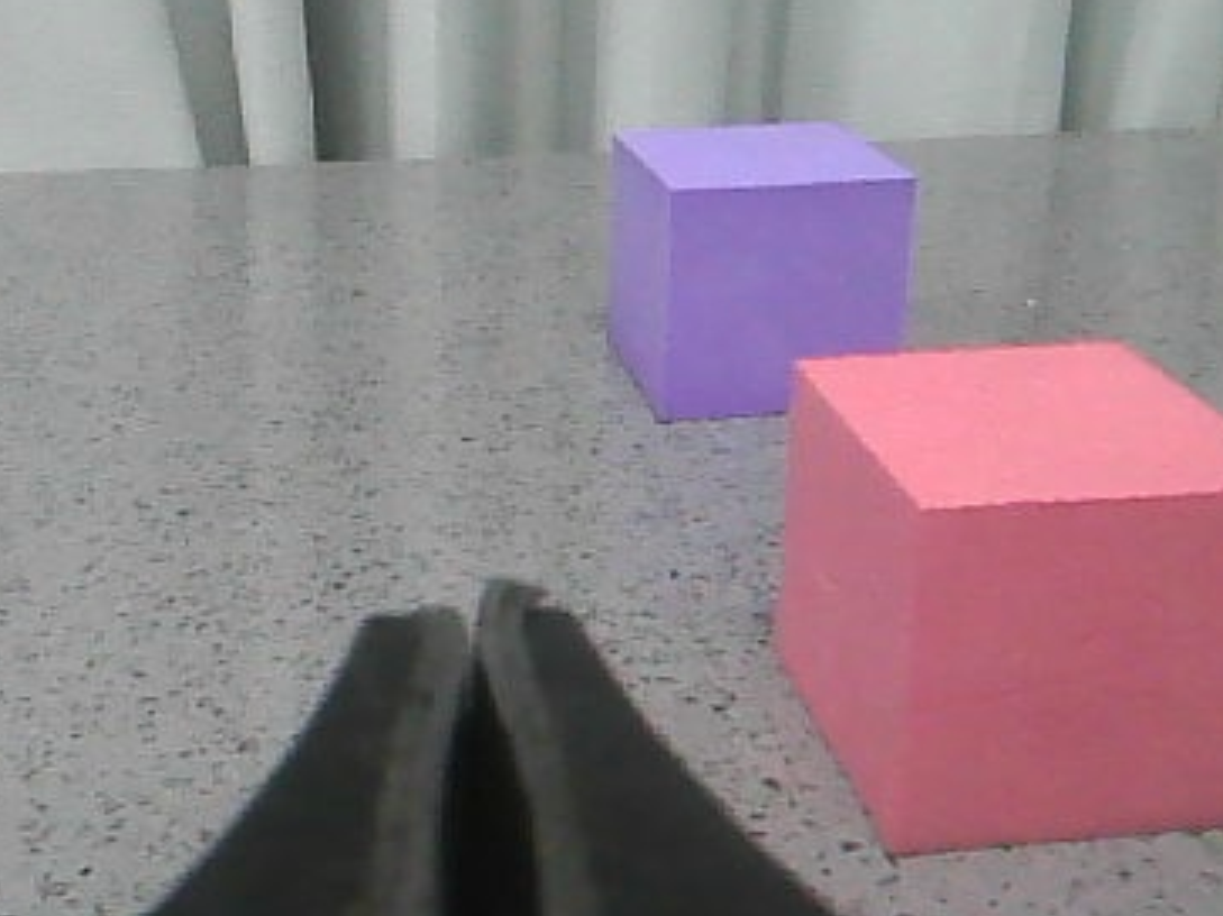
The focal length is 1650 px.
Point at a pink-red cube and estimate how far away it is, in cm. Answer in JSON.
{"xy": [1049, 560], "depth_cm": 23.7}
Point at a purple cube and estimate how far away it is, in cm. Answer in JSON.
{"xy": [756, 234], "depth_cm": 39.3}
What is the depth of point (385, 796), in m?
0.089
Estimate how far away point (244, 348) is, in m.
0.459
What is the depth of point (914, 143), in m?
0.668
